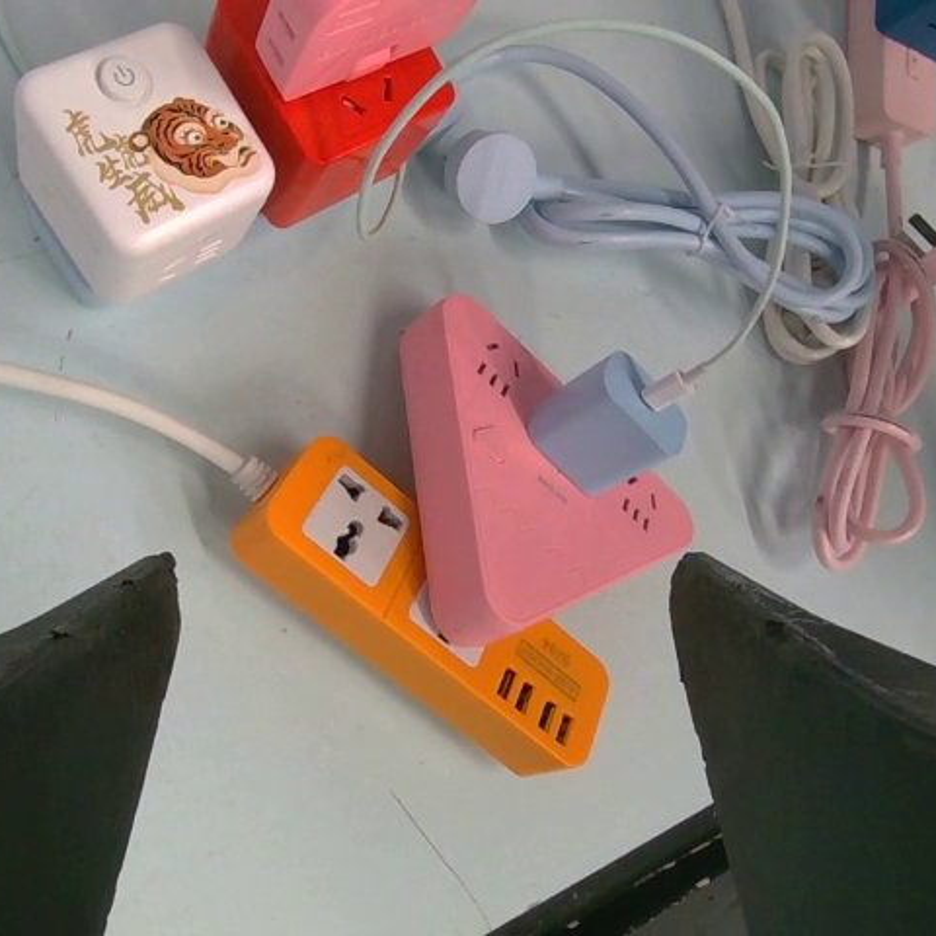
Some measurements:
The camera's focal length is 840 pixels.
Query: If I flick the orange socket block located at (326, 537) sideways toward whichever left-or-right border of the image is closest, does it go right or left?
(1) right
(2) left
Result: (2)
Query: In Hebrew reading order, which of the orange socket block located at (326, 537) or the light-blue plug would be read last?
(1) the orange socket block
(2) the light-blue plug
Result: (1)
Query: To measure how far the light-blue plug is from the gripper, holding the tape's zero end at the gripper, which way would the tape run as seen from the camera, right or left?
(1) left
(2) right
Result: (2)
